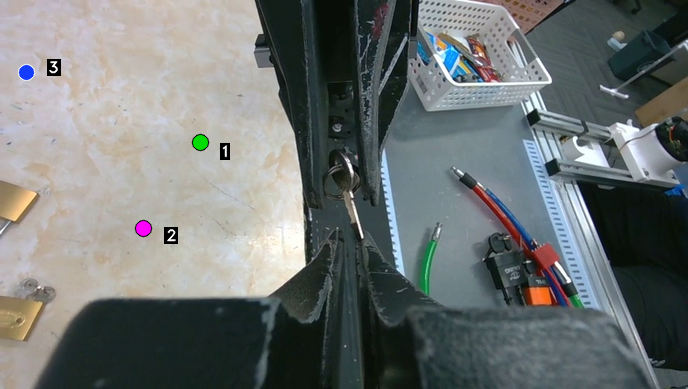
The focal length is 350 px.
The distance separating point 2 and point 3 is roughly 8.7 inches.
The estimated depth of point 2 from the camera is 14.4 inches.
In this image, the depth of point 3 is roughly 15.1 inches.
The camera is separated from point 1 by 17.0 inches.
